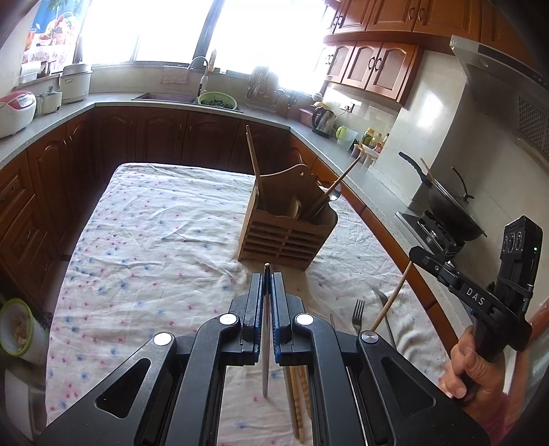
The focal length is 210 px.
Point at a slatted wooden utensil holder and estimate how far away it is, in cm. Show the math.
Position in the image: (273, 237)
Opposite edges: (282, 265), (298, 164)
Span in pixels = sqrt((298 - 282)^2 + (265 - 164)^2) = 102 px
Actual span: about 18.8 cm
Distance = focal length * actual span / span in pixels = 210 * 18.8 / 102 = 38.7 cm
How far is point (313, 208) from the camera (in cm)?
38.8
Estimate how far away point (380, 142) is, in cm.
118.1
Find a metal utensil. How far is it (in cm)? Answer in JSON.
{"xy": [359, 307], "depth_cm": 37.7}
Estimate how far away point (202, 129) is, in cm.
127.4
